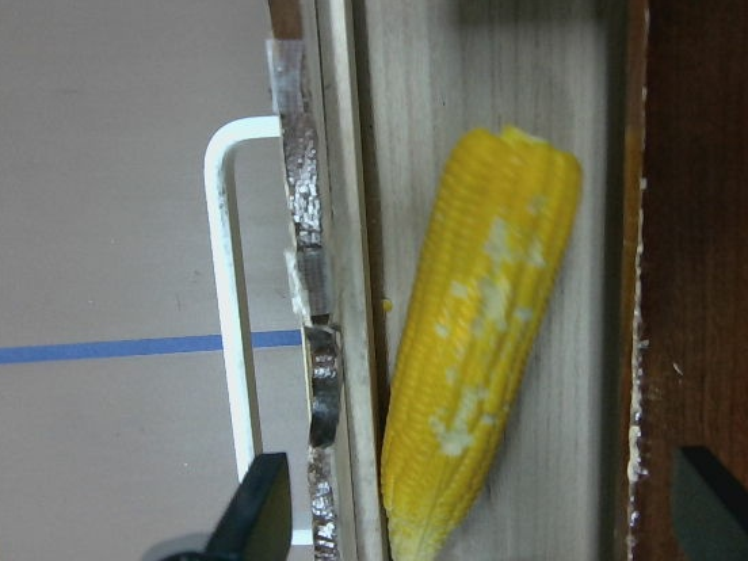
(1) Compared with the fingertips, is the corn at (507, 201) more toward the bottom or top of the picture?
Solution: top
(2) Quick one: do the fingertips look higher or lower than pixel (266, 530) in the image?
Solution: higher
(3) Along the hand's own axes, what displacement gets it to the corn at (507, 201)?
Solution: right by 13 millimeters, up by 64 millimeters and forward by 54 millimeters
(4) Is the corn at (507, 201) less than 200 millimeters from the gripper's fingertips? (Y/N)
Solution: Y
